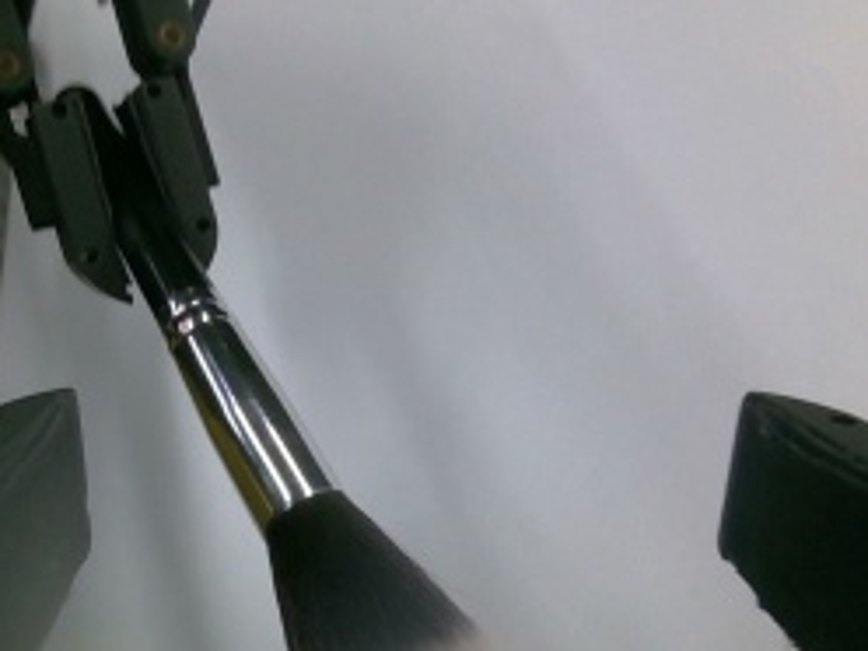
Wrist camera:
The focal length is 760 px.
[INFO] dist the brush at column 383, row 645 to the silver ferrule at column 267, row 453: 34 mm
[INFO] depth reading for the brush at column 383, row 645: 91 mm
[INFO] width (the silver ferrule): 12 mm
